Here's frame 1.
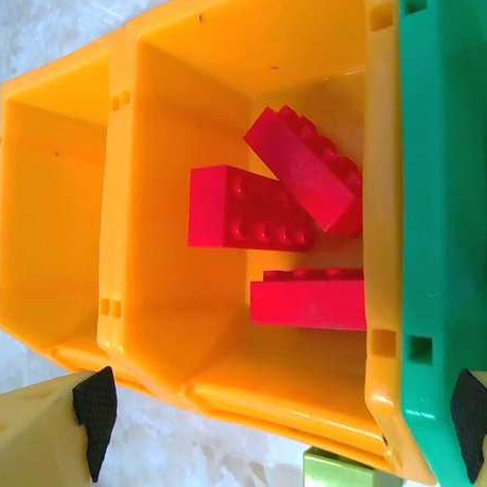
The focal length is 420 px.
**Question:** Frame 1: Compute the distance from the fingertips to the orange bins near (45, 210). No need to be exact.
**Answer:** 0.22 m

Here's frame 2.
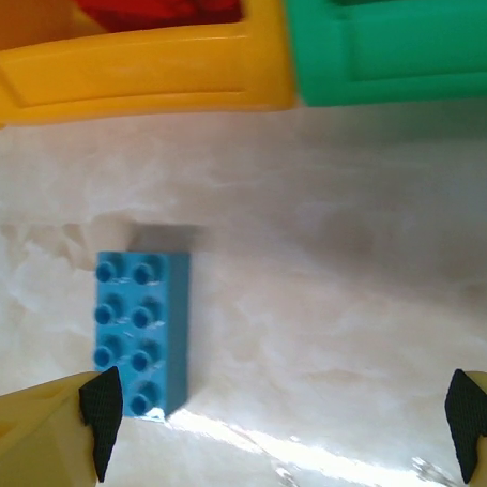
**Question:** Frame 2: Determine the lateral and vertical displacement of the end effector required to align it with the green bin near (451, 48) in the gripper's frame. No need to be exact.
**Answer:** Right by 0.05 m and up by 0.07 m

